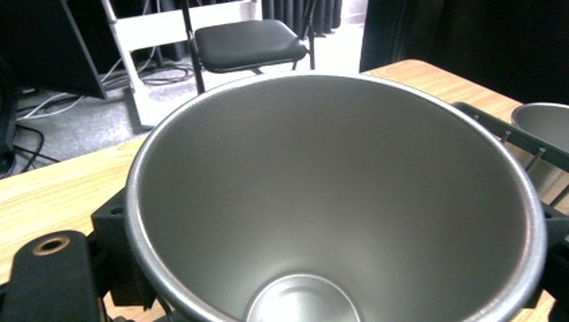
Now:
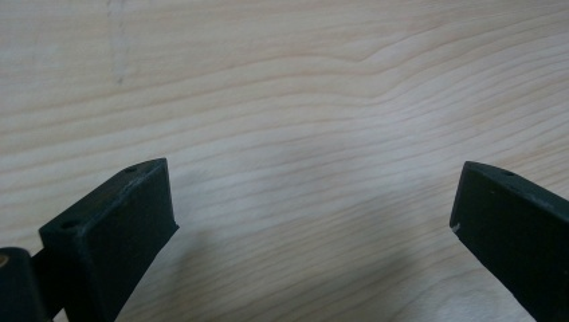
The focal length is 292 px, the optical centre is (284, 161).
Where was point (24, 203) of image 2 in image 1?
out of view
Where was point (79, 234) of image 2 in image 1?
on the gripper
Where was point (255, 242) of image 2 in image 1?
out of view
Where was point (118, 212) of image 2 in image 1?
on the gripper
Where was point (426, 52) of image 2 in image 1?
out of view
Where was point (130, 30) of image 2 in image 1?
out of view
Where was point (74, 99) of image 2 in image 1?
out of view
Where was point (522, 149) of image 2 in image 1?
out of view
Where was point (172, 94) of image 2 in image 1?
out of view
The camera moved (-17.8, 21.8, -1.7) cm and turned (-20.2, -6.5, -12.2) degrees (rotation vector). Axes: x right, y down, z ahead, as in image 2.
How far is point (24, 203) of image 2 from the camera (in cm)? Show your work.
In image 1: out of view, so can't triangulate
Depth by eye ≈ 11.6 cm
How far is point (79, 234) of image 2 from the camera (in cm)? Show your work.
In image 1: it moves with the camera, so can't triangulate
Depth by eye ≈ 5.4 cm
